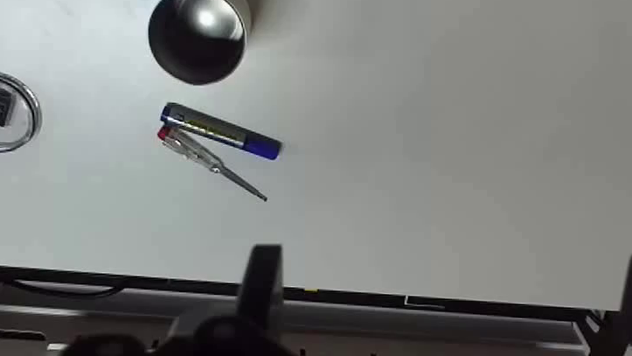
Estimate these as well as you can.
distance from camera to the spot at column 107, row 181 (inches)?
28.4 inches.
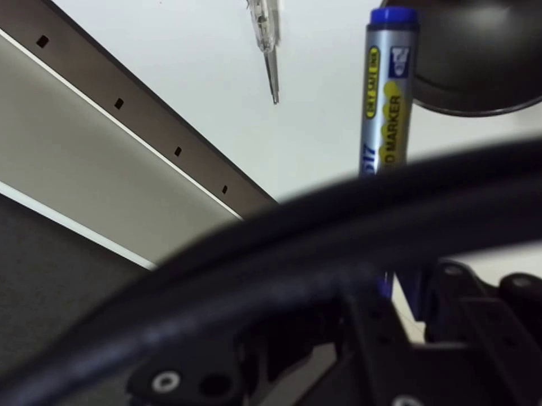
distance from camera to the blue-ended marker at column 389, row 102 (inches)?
5.4 inches.
